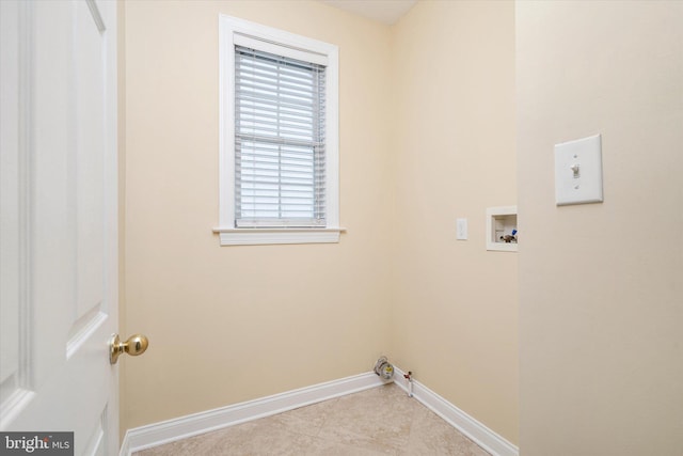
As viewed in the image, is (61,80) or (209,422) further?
(209,422)

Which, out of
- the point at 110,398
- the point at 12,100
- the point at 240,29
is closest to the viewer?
the point at 12,100

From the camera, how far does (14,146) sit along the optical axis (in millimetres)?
326

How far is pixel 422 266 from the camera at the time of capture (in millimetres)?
2047

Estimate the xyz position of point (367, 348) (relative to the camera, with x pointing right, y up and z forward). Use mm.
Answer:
(188, -866, 2217)

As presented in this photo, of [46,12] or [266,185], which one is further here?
[266,185]

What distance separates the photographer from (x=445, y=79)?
1.86 m

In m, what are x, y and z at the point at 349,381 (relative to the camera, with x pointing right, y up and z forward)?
(0.05, -1.05, 2.12)

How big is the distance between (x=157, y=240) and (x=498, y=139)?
1.84m

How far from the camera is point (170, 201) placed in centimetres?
167

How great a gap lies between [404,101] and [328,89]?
0.55 metres

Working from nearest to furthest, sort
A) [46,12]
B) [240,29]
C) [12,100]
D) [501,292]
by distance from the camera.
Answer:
[12,100] → [46,12] → [501,292] → [240,29]

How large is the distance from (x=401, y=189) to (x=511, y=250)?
0.93m

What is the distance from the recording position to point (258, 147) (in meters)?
1.93

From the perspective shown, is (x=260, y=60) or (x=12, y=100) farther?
(x=260, y=60)

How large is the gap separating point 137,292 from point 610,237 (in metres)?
1.88

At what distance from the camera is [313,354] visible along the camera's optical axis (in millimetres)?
2033

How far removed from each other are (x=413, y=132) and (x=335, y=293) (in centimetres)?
122

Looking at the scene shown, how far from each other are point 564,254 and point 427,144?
1493 mm

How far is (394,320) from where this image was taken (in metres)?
2.30

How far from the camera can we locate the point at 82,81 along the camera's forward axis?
53 cm

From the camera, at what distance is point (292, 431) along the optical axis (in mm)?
1709

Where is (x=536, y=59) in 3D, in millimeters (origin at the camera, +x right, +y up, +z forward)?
(433, 375, 686)
